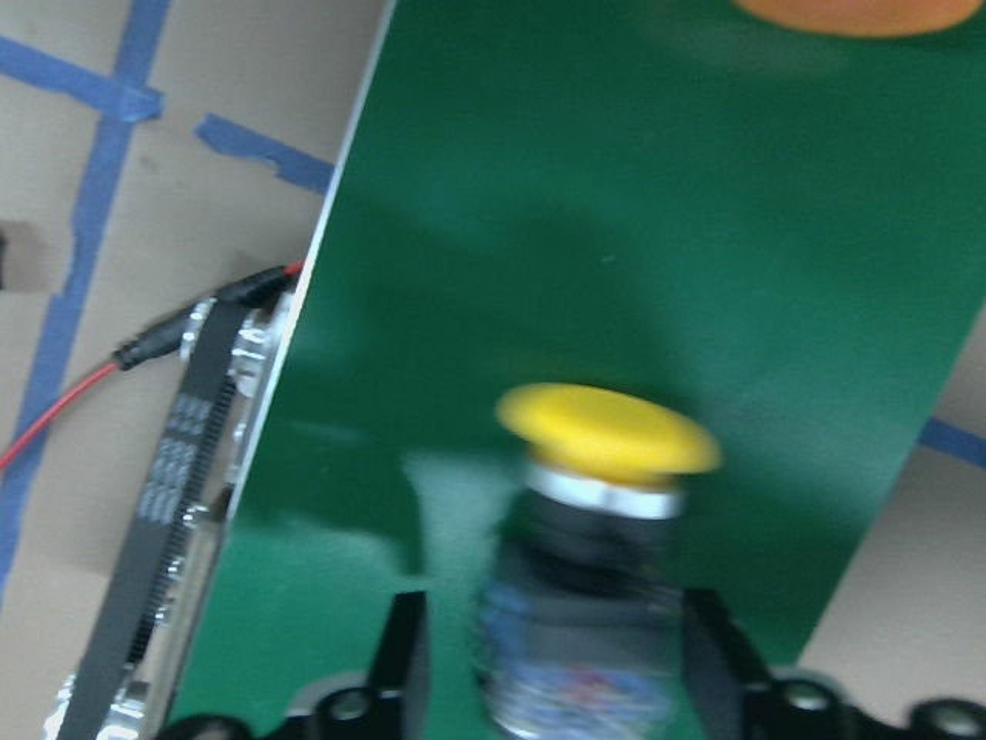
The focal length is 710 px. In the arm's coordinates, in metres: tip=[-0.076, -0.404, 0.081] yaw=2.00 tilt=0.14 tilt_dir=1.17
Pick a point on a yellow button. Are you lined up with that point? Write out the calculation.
Yellow button: pixel (604, 438)
Where the gripper would land: (552, 629)
Error right in the image ≈ 0.012 m
Error up in the image ≈ 0.043 m
Image right, in the arm's axes = (cos(yaw), sin(yaw)) = (cos(2.00), sin(2.00)) = (-0.416, 0.909)
Image up, in the arm's axes = (-sin(yaw), cos(yaw)) = (-0.909, -0.416)
Move = error right * image right + error up * image up = 0.012 * (-0.416, 0.909) + 0.043 * (-0.909, -0.416) = (-0.044, -0.007) m
New position = tip + move = (-0.076, -0.404) + (-0.044, -0.007) = (-0.120, -0.411) m
Length of the move = sqrt((-0.044)^2 + (-0.007)^2) = 0.045 m
Lined up (within 0.02 m)? 0.045 >= 0.02, so no
